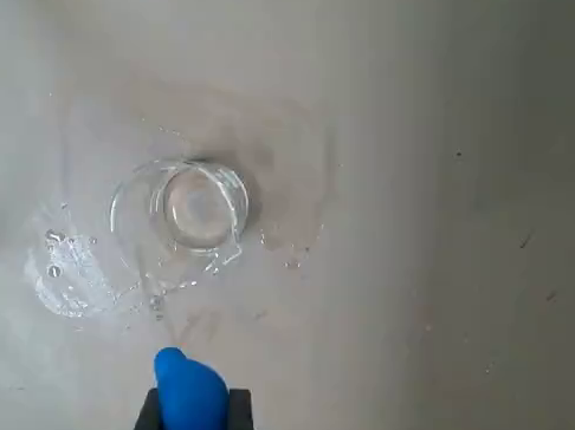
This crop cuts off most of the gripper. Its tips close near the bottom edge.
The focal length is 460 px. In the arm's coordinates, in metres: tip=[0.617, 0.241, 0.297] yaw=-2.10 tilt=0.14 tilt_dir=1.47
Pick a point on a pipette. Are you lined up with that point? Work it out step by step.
Pipette: pixel (191, 412)
Going straight down, the gripper lands at: (201, 410)
Offset right in the picture ≈ 0.002 m
Offset up in the picture ≈ 0.013 m
Picture right, in the arm's axes = (cos(yaw), sin(yaw)) = (cos(-2.10), sin(-2.10)) = (-0.505, -0.863)
Picture up, in the arm's axes = (-sin(yaw), cos(yaw)) = (0.863, -0.505)
Move = offset right * picture right + offset up * picture up = 0.002 * (-0.505, -0.863) + 0.013 * (0.863, -0.505) = (0.010, -0.008) m
Goal = tip + move = (0.617, 0.241) + (0.010, -0.008) = (0.627, 0.233) m
Distance to move = sqrt(0.010^2 + (-0.008)^2) = 0.013 m
Lined up (within 0.02 m)? 0.013 < 0.02, so yes
